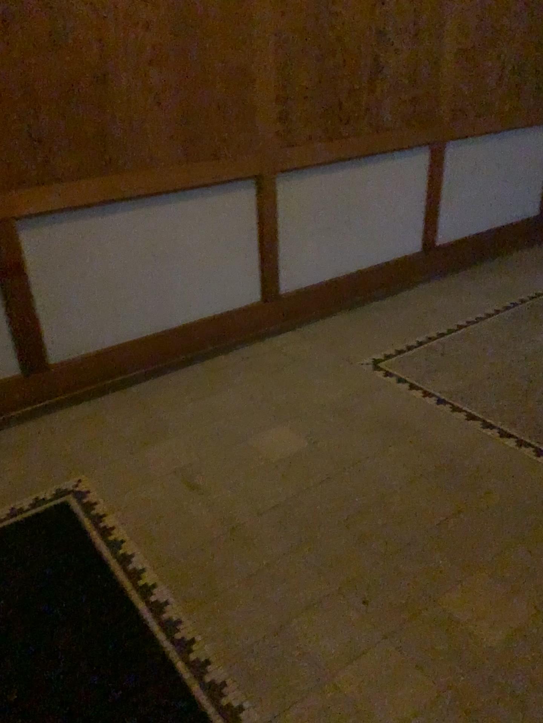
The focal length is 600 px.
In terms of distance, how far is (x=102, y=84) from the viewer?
236cm

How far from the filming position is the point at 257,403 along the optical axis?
273 centimetres

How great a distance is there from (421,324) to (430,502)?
4.91 ft

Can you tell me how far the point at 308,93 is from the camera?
9.61 feet

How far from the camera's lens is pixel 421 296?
3.78m

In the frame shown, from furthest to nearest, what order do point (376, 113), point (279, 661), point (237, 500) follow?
point (376, 113) > point (237, 500) > point (279, 661)

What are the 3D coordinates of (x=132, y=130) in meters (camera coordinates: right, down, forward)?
(-0.57, -0.92, 2.49)

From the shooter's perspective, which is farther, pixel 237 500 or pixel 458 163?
pixel 458 163

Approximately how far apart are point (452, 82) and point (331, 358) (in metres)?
1.79

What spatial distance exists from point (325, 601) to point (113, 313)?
5.35 feet

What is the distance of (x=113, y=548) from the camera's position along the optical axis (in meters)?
1.97

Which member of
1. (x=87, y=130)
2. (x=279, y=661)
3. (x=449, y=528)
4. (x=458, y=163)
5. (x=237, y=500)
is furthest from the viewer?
(x=458, y=163)

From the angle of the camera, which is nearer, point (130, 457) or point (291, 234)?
point (130, 457)

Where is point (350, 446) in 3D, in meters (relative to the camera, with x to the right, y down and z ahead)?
(0.32, 0.37, 2.43)

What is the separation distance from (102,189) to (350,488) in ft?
5.17

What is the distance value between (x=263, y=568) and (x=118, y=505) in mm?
600

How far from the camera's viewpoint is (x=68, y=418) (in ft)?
8.81

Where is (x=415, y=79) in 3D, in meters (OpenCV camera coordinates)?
(0.79, -1.50, 3.30)

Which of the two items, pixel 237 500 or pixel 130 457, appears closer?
pixel 237 500

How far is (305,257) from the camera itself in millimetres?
3346

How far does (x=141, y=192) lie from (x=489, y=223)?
2653 mm

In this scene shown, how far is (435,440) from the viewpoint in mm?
2449

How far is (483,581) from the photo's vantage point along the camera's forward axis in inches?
71.1
